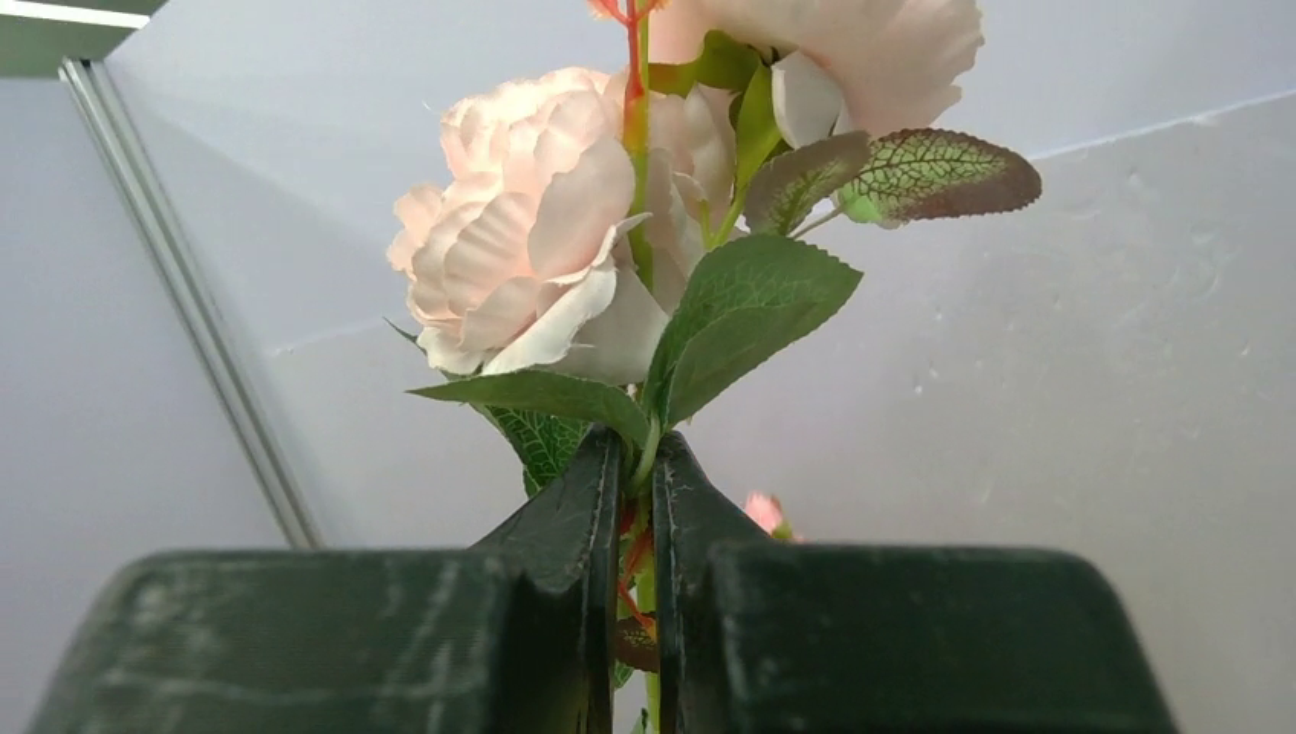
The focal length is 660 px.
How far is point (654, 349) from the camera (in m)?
0.12
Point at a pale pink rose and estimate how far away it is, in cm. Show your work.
Position in the image: (528, 294)
Opposite edges: (514, 370), (586, 70)
Apparent span = √((586 − 514)² + (370 − 70)²) = 309 px
Real span ≈ 5.5 cm
Depth = focal length × real span ÷ apparent span = 660 × 5.5 ÷ 309 = 11.7 cm
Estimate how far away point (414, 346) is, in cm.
63.7
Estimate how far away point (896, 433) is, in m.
0.44
